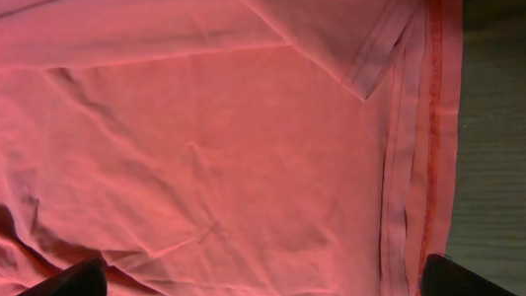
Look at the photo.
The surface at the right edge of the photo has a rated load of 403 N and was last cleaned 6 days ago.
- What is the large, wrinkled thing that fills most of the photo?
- a piece of cloth
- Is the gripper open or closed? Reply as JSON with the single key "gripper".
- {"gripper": "open"}
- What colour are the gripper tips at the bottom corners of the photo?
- The gripper tips are black.
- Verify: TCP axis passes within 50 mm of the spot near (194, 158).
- No.
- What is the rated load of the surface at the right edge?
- 403 N
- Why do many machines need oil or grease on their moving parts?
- Oil or grease reduces friction and wear between the parts.
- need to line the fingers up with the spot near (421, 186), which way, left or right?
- Measured against the claw, the spot near (421, 186) lies right.
